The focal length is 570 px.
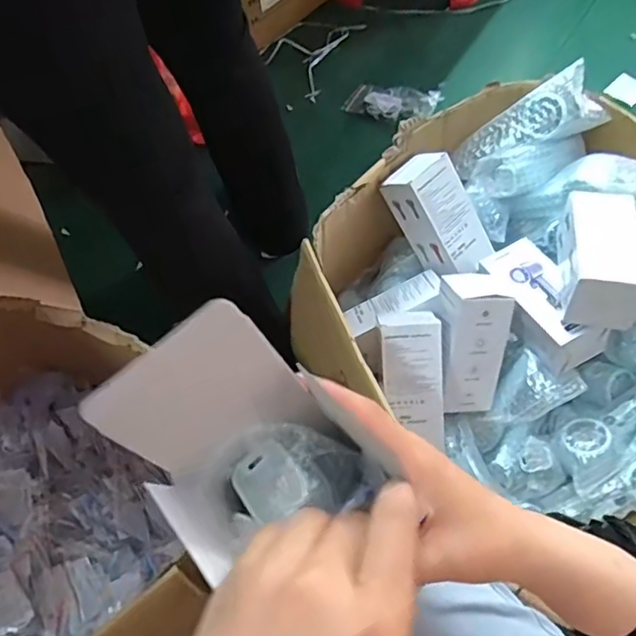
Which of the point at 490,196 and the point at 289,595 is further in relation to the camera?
the point at 490,196

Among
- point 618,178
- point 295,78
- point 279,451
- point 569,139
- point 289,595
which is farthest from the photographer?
point 295,78

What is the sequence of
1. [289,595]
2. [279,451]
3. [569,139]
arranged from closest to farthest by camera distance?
1. [289,595]
2. [279,451]
3. [569,139]

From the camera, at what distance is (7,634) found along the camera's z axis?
0.629 meters

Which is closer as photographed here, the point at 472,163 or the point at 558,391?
the point at 558,391

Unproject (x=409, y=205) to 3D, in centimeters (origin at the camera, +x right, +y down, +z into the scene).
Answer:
(12.0, -14.6, 74.2)

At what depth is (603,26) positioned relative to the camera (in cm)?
138.5

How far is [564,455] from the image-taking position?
0.714 meters

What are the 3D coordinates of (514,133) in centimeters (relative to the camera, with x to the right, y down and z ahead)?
(26.6, -25.0, 76.8)

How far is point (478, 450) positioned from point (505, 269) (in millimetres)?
241

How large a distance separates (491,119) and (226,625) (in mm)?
761

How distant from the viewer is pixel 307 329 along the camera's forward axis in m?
0.724

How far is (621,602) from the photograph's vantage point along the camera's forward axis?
291mm

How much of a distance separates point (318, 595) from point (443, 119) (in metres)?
0.717

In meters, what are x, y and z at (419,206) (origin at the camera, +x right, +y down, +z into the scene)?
(0.131, -0.143, 0.732)

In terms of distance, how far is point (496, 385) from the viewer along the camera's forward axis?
740mm

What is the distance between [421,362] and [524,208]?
28.5 cm

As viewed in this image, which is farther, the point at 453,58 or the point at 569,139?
the point at 453,58

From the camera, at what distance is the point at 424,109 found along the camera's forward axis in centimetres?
120.6

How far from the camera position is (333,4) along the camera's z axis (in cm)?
137.4

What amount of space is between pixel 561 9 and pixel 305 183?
0.776 meters

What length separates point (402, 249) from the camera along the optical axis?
837mm

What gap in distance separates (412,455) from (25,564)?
599 millimetres
